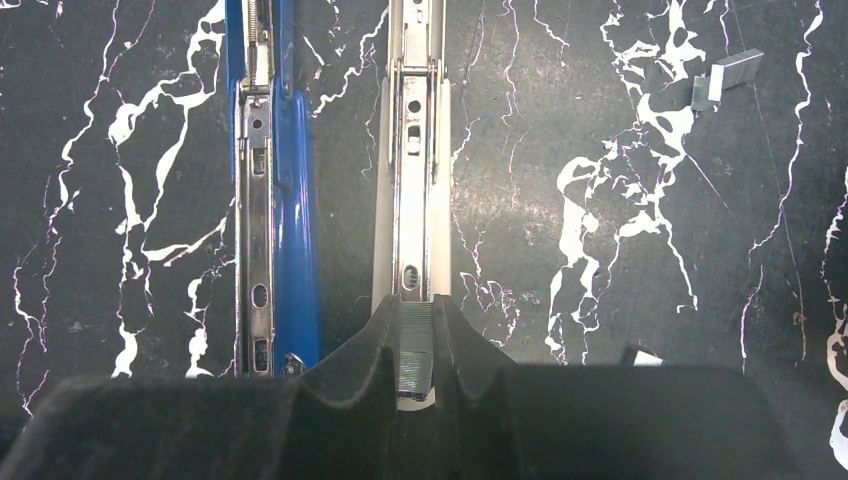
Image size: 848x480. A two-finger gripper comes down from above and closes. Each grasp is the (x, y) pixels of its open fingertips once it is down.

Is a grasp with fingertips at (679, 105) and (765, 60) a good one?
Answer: Yes

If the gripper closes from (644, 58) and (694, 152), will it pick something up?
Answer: No

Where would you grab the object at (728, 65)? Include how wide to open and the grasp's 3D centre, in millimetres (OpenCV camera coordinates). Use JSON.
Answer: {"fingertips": [[657, 121], [783, 37]], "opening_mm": 73, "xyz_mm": [139, -78, 202]}

